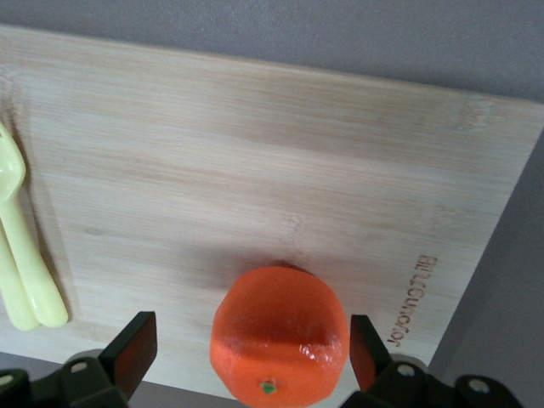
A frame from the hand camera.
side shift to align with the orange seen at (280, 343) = right: 0.013 m
